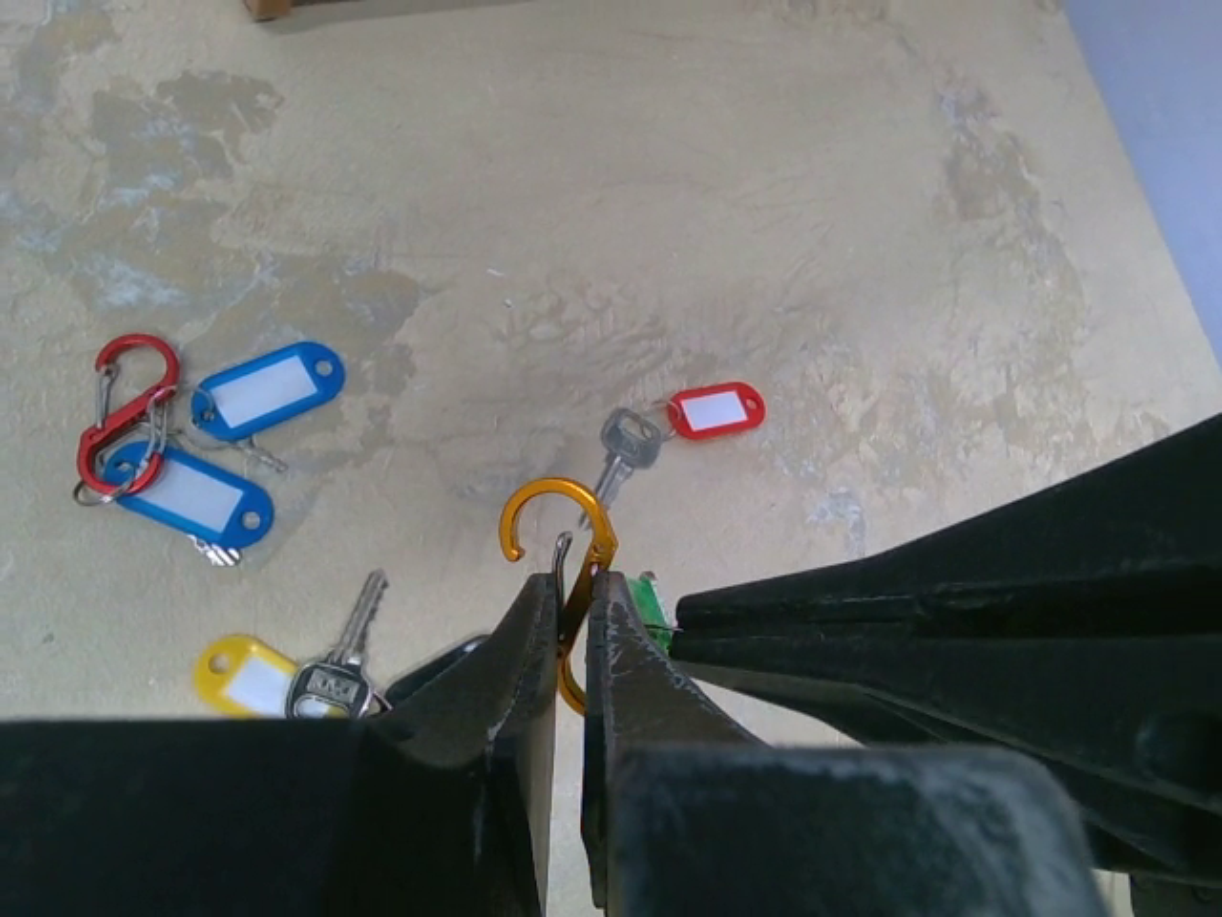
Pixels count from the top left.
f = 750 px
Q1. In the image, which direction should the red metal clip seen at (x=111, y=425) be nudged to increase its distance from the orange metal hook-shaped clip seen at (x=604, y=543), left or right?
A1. left

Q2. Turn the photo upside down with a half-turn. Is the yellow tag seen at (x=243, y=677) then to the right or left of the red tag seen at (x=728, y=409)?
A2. right

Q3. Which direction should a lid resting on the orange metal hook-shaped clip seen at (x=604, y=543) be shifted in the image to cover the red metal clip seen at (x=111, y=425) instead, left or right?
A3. left

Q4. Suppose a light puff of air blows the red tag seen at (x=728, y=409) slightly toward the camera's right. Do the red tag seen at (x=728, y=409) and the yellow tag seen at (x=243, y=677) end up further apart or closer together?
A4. further apart

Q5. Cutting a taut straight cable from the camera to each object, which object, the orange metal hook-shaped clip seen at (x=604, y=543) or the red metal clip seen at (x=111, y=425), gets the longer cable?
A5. the red metal clip

